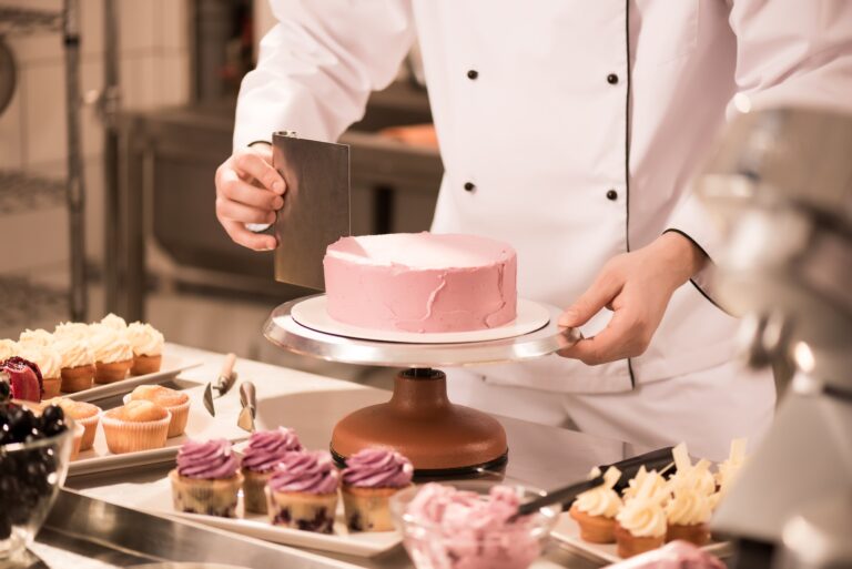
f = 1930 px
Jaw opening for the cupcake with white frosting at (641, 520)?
0.04 metres
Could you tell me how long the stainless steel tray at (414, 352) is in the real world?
0.28 metres
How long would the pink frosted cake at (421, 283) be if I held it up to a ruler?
0.18 metres
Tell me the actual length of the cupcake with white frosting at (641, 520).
0.07 metres
